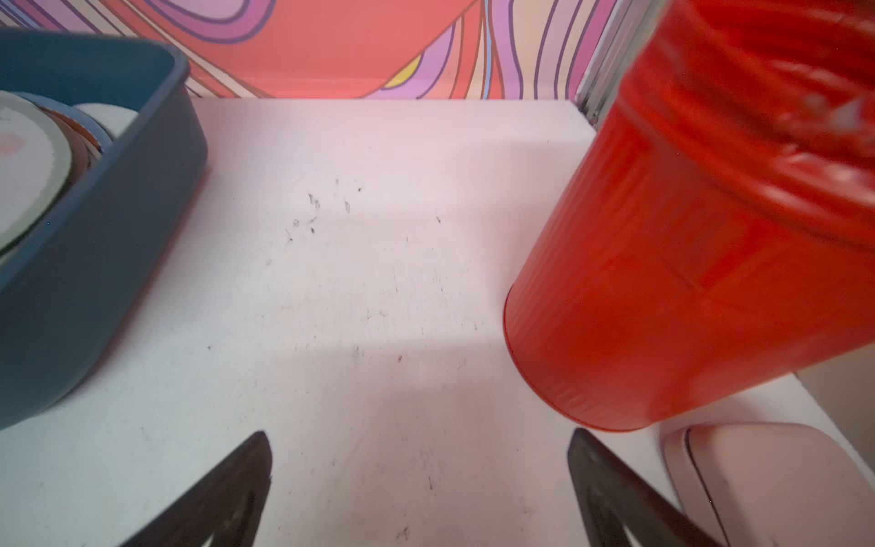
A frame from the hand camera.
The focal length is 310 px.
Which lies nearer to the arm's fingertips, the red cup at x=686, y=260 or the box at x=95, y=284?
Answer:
The red cup
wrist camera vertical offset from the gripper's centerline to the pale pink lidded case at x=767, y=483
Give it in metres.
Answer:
0.050 meters down
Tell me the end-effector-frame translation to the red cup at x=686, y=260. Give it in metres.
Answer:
0.074 meters right; 0.052 meters up; 0.017 meters forward
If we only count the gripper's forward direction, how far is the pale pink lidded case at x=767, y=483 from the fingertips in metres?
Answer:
~0.021 meters
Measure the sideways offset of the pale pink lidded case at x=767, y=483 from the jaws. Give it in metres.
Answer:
0.151 meters right
